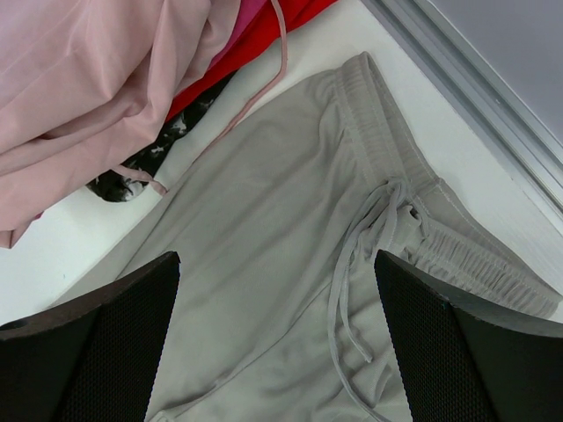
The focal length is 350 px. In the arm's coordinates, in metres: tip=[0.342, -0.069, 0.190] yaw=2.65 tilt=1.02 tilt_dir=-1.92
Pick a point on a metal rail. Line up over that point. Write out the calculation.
Metal rail: pixel (475, 98)
Where the gripper would land: (319, 259)
Gap right in the picture ≈ 0.149 m
Gap up in the picture ≈ 0.151 m
Picture right, in the arm's axes = (cos(yaw), sin(yaw)) = (cos(2.65), sin(2.65)) = (-0.882, 0.472)
Picture up, in the arm's axes = (-sin(yaw), cos(yaw)) = (-0.472, -0.882)
Move = gap right * picture right + gap up * picture up = 0.149 * (-0.882, 0.472) + 0.151 * (-0.472, -0.882) = (-0.203, -0.063) m
New position = tip + move = (0.342, -0.069) + (-0.203, -0.063) = (0.139, -0.132) m
Length of the move = sqrt((-0.203)^2 + (-0.063)^2) = 0.213 m
Lined up already (within 0.02 m)? 0.213 >= 0.02, so no
